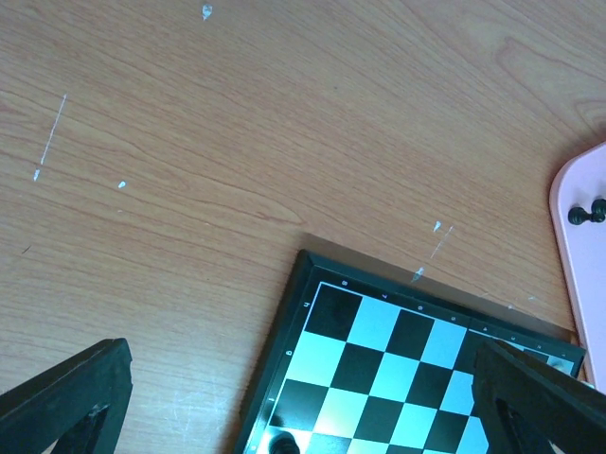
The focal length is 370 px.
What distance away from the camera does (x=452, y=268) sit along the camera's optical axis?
28.3 cm

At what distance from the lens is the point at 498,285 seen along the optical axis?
300 millimetres

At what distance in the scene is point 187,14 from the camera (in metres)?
0.202

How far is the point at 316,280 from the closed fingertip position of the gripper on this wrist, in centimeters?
13.4

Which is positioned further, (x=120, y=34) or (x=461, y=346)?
(x=461, y=346)

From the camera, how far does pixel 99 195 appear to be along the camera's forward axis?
19.9 cm

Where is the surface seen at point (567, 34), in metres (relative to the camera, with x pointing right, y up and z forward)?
(0.214, 0.155, 0.293)

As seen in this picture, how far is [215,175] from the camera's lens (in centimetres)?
21.8

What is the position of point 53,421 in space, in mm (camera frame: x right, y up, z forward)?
(-45, -35, 67)

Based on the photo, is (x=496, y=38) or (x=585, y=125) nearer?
(x=496, y=38)

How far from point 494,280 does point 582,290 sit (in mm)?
103

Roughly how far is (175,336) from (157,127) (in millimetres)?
122

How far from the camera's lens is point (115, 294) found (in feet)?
0.680

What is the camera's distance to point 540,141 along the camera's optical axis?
0.297m

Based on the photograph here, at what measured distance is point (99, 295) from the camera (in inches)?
8.06

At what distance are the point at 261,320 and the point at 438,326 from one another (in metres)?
0.128

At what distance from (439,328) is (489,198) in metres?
0.109

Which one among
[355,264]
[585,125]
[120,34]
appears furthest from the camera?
[585,125]

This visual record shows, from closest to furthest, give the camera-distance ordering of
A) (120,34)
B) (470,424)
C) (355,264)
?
(120,34)
(355,264)
(470,424)

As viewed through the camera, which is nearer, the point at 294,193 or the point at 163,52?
the point at 163,52

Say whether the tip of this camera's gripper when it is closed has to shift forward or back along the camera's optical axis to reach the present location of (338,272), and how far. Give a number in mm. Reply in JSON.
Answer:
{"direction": "forward", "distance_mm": 138}

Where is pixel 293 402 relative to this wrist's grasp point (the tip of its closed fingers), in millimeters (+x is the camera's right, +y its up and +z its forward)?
(-5, -75, 138)

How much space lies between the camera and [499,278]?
30.0cm

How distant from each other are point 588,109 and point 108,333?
40.1 centimetres

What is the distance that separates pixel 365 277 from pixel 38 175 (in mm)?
194

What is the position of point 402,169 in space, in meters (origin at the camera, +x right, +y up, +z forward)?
(0.072, 0.041, 0.259)

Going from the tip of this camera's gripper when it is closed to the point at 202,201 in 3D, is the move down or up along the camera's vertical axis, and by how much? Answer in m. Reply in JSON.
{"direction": "up", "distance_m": 0.050}
